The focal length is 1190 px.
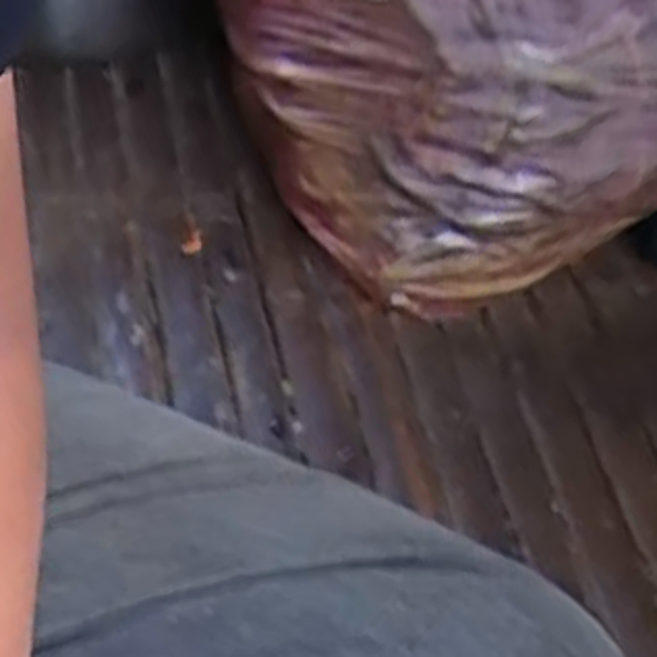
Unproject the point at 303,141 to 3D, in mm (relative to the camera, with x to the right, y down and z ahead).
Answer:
(-12, -91, 597)

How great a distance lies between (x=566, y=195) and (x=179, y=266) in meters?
0.20

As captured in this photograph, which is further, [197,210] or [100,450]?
[197,210]

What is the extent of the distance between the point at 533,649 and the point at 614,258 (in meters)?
0.37

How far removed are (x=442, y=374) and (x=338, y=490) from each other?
0.727ft

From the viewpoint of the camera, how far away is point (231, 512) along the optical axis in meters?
0.34

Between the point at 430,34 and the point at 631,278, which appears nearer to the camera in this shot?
the point at 430,34

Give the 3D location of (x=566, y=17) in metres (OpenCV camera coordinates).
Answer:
(0.106, -0.138, 0.544)

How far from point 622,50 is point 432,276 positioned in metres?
0.14

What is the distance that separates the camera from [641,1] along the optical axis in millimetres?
544

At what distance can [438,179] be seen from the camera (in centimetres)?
56.1

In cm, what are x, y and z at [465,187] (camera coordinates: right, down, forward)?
(6.3, -6.4, 55.4)

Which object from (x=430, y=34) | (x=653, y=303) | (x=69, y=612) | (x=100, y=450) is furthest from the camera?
(x=653, y=303)

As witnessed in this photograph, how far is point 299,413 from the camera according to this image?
548mm

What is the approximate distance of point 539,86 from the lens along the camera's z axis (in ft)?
1.75

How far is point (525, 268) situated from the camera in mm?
608

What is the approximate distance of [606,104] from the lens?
1.783 feet

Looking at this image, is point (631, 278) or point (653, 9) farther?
point (631, 278)

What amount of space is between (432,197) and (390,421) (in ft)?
0.35

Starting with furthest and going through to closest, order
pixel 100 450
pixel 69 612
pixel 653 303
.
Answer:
pixel 653 303 → pixel 100 450 → pixel 69 612

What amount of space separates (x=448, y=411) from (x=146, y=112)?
0.28 meters

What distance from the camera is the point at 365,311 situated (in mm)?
591

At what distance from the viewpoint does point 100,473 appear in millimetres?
349
